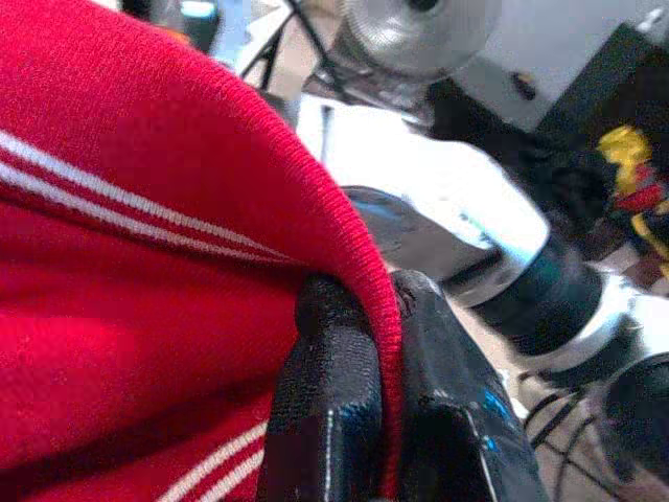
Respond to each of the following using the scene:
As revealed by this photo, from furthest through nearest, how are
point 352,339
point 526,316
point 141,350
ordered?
point 526,316 > point 141,350 > point 352,339

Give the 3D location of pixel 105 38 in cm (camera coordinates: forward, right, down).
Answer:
(7.0, -3.8, -3.6)

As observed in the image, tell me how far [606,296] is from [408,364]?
183 millimetres

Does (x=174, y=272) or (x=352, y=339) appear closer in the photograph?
(x=352, y=339)

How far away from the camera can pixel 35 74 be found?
73 mm

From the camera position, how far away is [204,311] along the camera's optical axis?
0.326 ft

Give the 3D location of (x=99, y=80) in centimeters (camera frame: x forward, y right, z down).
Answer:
(7.2, -4.0, -3.0)

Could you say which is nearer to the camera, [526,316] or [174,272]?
[174,272]

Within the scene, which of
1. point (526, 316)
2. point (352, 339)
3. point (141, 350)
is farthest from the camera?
point (526, 316)

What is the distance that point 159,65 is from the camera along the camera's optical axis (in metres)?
0.070

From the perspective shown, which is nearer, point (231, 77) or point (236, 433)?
point (231, 77)

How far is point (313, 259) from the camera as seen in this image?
0.079m

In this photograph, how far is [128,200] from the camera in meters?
0.087

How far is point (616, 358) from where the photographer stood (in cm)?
20.3

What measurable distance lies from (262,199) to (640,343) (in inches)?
7.97

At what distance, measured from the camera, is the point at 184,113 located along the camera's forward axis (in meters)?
0.073

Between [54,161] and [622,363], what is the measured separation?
0.771 feet

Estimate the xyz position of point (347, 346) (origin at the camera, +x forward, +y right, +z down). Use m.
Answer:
(0.063, 0.002, 0.014)

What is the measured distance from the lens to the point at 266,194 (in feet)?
0.246

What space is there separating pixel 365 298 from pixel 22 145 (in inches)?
2.74

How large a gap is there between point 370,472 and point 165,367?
0.055 metres

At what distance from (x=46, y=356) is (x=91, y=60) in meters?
0.059

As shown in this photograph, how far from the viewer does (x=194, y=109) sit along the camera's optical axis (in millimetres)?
72
